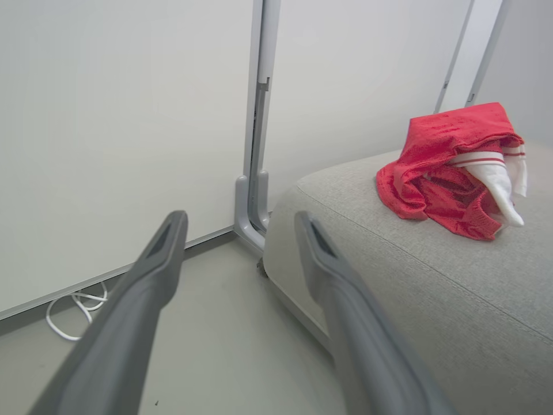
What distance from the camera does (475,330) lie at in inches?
13.29

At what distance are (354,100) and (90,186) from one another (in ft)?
2.820

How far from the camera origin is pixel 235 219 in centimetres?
86.6

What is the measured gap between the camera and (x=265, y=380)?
1.847ft

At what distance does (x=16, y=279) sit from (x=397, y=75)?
1325 mm

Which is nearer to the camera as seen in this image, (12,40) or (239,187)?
(12,40)

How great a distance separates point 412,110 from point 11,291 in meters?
1.524

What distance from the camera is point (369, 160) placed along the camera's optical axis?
2.187ft

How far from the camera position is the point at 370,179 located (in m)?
0.550

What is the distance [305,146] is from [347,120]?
0.212m

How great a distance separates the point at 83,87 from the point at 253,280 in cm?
60.0

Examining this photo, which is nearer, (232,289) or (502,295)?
(502,295)

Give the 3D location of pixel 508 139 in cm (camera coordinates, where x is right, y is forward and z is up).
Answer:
(30.0, 38.1, 8.8)

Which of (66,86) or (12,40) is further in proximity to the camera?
(66,86)

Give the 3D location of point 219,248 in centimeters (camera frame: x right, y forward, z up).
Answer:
(-18.3, 88.9, -13.1)

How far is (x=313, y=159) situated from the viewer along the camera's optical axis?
3.254 feet

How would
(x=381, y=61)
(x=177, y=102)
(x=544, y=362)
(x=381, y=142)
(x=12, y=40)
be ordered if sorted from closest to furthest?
(x=544, y=362)
(x=12, y=40)
(x=177, y=102)
(x=381, y=61)
(x=381, y=142)

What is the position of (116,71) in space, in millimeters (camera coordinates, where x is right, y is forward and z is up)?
(-292, 477, 250)

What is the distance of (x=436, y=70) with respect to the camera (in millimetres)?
1272

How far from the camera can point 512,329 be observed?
0.320 meters

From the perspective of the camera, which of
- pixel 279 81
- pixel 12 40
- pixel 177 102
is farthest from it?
pixel 279 81

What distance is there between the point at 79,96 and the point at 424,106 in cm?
140.9

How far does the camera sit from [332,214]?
490 millimetres
